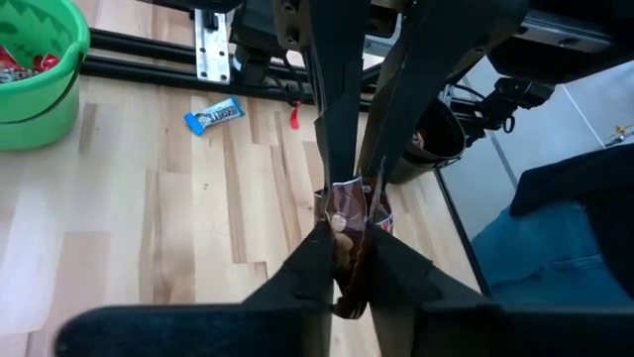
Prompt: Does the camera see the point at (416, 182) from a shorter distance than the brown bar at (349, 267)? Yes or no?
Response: no

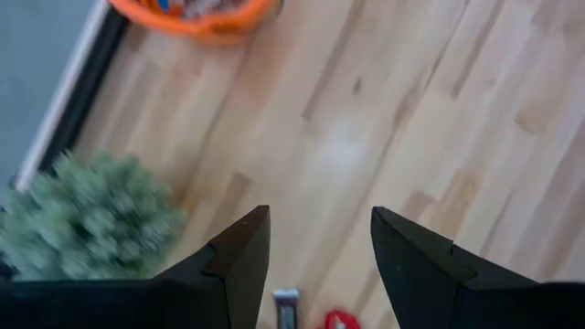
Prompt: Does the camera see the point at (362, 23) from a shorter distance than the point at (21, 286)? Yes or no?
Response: no

